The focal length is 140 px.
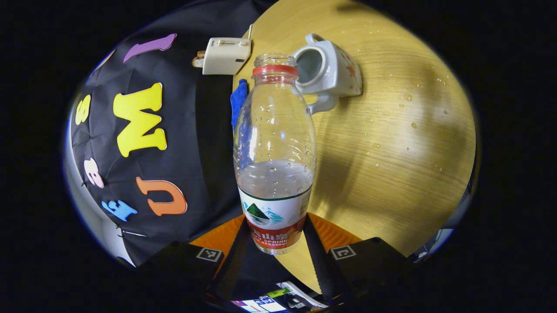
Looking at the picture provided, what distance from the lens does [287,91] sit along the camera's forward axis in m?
0.085

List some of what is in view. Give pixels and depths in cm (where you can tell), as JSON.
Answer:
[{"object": "water bottle", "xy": [275, 143]}, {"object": "open teapot", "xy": [327, 71], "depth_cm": 9.8}, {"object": "toaster", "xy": [226, 55]}, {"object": "blue cloth", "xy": [239, 101], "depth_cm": 41.1}, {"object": "wooden table", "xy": [404, 143]}]

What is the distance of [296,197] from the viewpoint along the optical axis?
3.82 inches

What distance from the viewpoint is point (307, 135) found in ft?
0.299

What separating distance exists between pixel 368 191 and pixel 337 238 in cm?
10.0

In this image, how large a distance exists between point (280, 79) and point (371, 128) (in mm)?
127

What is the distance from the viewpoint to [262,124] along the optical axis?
0.279 ft

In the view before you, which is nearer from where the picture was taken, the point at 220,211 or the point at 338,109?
the point at 338,109

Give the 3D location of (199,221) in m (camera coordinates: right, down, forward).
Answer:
(-0.464, 0.408, 0.657)

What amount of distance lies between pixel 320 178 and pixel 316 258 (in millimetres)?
159

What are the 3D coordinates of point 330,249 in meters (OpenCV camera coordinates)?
(0.034, 0.066, 0.068)

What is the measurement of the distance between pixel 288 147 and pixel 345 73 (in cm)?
10.5

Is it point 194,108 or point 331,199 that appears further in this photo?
point 194,108

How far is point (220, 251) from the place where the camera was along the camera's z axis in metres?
0.066

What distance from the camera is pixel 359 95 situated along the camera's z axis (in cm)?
13.6

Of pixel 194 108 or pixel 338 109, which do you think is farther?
pixel 194 108

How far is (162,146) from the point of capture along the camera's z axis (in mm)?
473

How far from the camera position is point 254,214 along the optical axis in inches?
4.06
